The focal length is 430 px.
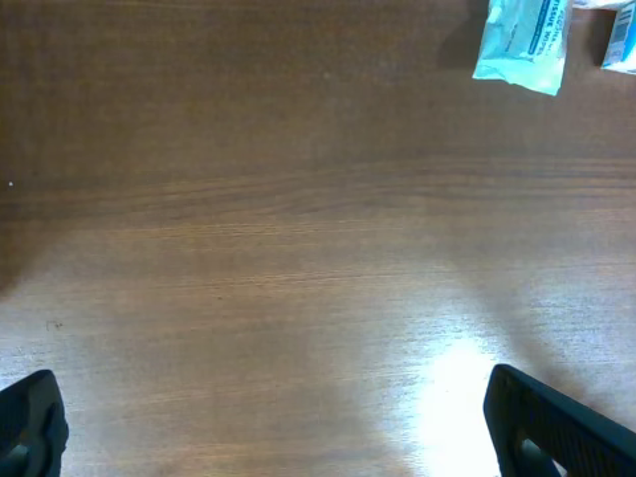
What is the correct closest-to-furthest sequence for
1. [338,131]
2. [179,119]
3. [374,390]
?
[179,119], [338,131], [374,390]

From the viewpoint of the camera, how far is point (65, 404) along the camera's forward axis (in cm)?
37.6

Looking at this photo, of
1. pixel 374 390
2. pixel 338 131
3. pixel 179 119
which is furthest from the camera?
pixel 374 390

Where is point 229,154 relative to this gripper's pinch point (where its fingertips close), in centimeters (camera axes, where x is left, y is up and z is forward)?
(6.6, 10.6, 27.1)

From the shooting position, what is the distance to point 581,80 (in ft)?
1.349

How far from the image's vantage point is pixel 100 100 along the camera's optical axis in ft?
1.112

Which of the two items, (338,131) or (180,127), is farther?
(338,131)

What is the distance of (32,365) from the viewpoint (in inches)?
14.36

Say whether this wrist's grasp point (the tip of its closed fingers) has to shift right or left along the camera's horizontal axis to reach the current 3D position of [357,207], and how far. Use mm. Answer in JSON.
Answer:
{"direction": "right", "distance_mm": 44}

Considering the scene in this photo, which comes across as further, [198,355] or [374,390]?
[374,390]

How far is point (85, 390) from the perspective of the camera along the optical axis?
0.377m

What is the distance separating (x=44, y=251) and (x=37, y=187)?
0.055m

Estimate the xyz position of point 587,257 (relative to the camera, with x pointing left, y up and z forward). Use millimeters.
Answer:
(-263, -19, 445)

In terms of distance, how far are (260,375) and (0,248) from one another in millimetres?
257

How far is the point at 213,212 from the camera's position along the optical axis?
0.371 m

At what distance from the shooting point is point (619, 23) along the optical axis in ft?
1.319

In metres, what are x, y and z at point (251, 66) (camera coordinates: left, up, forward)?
(0.056, 0.144, 0.357)

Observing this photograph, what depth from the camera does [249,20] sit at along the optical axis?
350mm

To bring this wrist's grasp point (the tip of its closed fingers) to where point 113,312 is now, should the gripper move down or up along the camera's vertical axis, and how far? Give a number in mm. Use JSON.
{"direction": "down", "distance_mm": 32}

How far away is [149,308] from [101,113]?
0.566 ft

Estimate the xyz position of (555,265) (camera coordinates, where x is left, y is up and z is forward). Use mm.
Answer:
(-230, -26, 440)

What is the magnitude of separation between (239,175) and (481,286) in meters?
0.254

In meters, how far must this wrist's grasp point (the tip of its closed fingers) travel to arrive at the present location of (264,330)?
0.311

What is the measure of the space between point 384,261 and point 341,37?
20.0 centimetres

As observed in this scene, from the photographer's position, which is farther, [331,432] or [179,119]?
[331,432]

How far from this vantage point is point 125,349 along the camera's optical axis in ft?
1.239

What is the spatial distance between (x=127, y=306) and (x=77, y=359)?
0.226 feet
